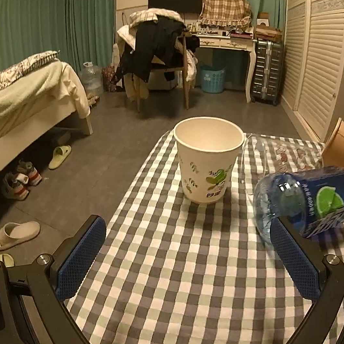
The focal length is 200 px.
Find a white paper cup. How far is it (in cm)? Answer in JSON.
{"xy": [208, 161], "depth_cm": 17.7}
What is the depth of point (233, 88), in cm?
230.6
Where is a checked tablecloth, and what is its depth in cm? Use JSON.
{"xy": [195, 289], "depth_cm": 14.0}
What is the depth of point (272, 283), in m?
0.14
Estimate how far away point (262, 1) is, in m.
1.66
